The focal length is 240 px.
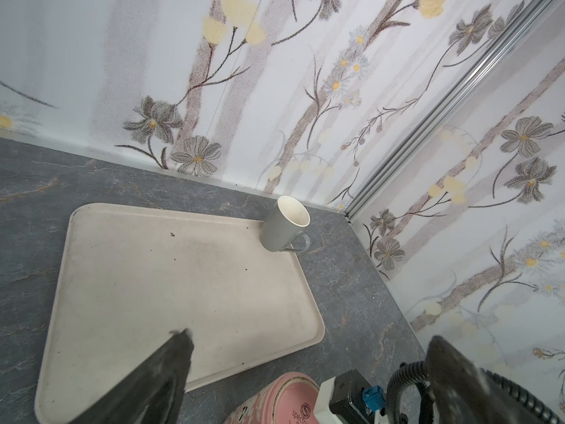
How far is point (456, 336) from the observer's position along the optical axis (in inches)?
24.02

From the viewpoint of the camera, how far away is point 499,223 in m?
0.559

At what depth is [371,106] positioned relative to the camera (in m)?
0.639

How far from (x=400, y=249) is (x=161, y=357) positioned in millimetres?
813

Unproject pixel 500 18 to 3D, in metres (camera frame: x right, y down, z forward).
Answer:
(0.572, -0.475, 0.553)

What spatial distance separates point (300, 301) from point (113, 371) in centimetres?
30.0

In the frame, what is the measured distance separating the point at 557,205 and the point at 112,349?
86.2cm

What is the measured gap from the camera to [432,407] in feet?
0.562

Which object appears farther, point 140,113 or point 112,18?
point 140,113

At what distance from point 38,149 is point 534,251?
3.284 ft

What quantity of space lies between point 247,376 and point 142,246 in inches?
9.47

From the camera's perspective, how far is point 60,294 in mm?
306

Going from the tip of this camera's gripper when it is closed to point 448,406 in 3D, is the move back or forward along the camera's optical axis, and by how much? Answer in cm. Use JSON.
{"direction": "back", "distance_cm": 2.4}

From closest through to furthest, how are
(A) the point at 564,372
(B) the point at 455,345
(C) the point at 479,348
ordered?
(A) the point at 564,372 → (C) the point at 479,348 → (B) the point at 455,345

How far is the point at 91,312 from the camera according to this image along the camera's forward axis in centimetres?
30.8

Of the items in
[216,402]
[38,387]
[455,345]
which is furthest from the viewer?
[455,345]

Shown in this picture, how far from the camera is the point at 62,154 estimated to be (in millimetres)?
430

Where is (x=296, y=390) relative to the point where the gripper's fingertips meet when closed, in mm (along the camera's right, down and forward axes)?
(6, 126, 157)

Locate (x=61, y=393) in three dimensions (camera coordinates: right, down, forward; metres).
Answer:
(-0.210, 0.162, 0.255)

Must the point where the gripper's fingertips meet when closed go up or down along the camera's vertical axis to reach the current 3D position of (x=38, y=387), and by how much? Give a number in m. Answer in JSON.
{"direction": "down", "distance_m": 0.102}

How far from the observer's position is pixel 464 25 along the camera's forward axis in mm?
544

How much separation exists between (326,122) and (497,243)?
0.538m

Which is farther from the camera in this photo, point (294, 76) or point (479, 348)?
point (479, 348)

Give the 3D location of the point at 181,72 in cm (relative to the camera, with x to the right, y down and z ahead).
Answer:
(-18.0, -23.8, 45.2)

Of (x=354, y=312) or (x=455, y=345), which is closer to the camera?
(x=354, y=312)

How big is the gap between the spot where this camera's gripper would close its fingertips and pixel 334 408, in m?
0.145

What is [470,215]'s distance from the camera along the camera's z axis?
613 millimetres
